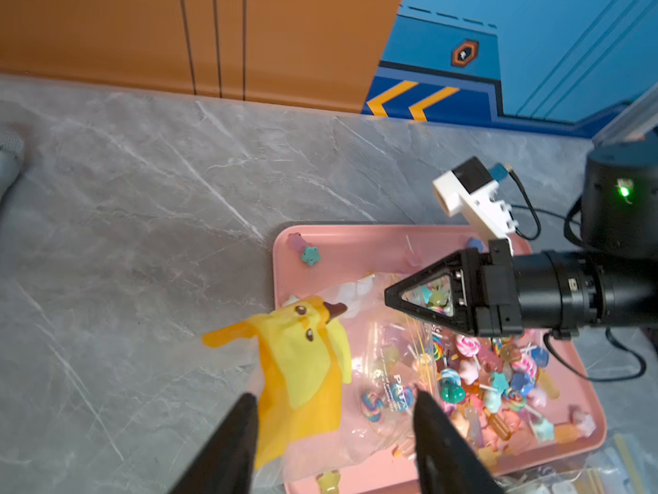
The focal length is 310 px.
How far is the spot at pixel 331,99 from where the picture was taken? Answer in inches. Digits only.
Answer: 20.6
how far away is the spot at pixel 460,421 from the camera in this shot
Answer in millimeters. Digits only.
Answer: 316
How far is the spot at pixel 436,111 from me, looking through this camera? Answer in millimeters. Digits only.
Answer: 572
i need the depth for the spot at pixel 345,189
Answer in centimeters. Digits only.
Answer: 44.5
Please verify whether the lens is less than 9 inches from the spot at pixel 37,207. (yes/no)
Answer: No.
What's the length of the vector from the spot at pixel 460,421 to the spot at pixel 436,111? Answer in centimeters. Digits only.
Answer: 48.1
